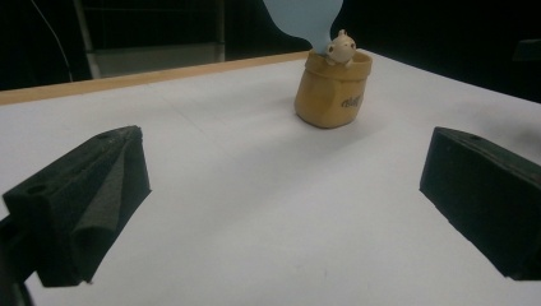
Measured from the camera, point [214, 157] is 10.3 inches away.
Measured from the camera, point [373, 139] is 12.6 inches away.
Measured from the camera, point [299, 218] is 8.2 inches away.
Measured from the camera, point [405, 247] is 7.7 inches away.
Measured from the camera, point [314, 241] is 7.6 inches away.
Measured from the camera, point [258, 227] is 7.8 inches away.
